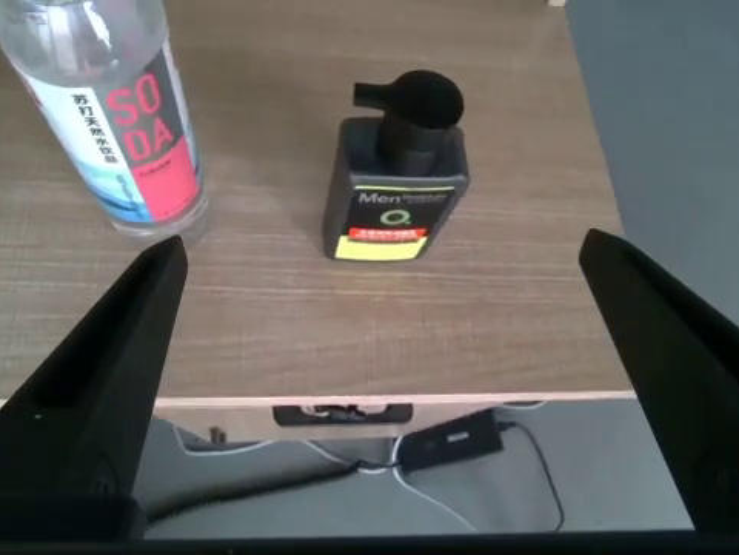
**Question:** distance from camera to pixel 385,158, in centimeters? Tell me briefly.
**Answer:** Close to 23.8 cm.

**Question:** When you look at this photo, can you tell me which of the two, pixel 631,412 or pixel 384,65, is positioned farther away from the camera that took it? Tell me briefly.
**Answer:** Pixel 631,412 is deeper.

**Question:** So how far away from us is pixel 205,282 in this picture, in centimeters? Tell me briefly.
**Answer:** I'd say 30.8 cm.

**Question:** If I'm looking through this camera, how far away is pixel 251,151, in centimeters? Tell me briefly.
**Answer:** Roughly 34.2 cm.

